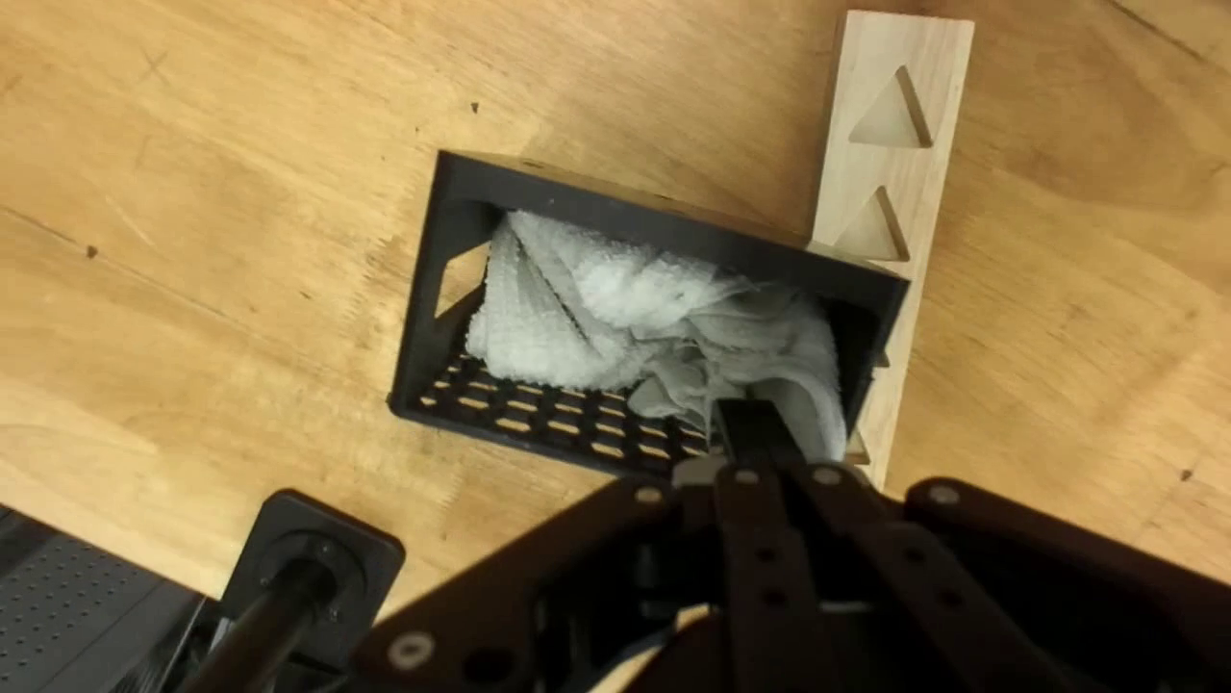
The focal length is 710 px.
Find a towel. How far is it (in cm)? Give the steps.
Position in the image: (609, 314)
Endpoints: (486, 287), (837, 381)
Size in pixels = √((837 - 486)² + (381 - 287)²) = 363 px
Real size ≈ 12.2 cm
Depth = focal length × real size / size in pixels = 710 × 12.2 / 363 = 23.9 cm
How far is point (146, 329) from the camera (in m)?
0.340
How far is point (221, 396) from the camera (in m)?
0.347
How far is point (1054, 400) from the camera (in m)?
0.338
